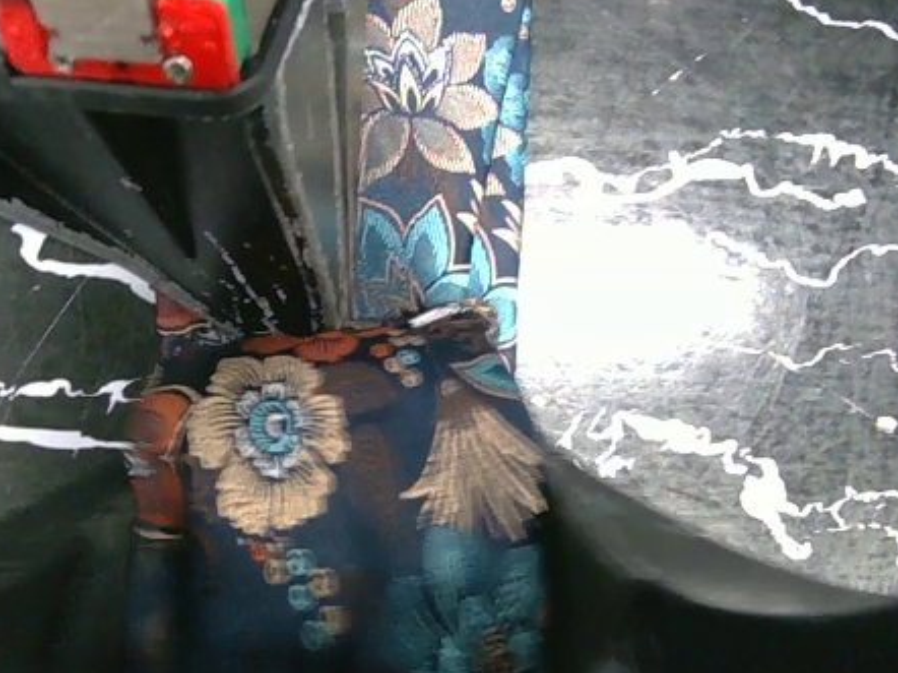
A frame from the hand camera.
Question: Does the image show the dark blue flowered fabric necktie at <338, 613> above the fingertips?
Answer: no

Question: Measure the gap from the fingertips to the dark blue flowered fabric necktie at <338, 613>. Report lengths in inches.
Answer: 2.2 in

